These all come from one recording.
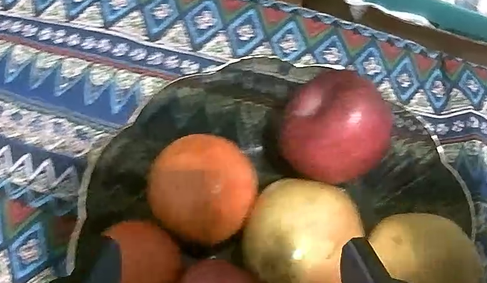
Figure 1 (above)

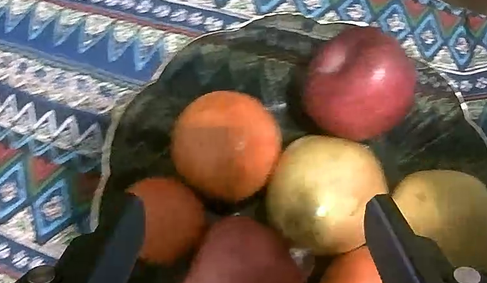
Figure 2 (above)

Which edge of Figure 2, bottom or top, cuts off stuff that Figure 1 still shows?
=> Top.
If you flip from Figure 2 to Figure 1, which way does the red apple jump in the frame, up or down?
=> Down.
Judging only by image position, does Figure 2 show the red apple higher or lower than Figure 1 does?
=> Higher.
